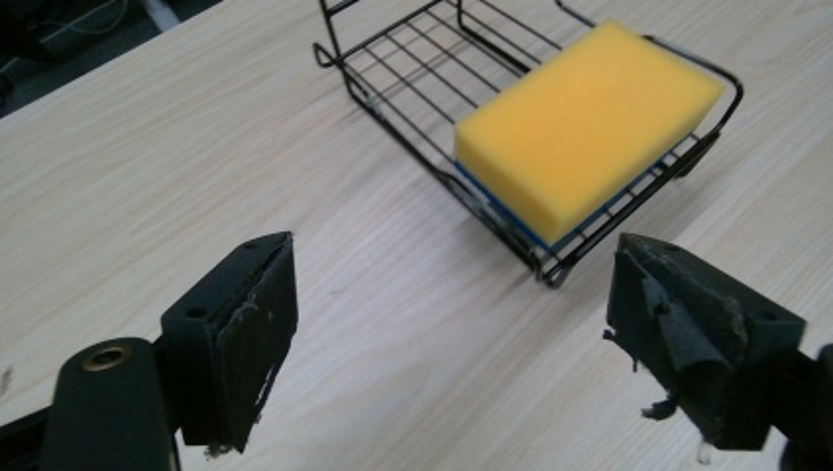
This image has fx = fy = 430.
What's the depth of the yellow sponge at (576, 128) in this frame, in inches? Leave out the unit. 8
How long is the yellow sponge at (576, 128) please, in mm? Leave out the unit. 114
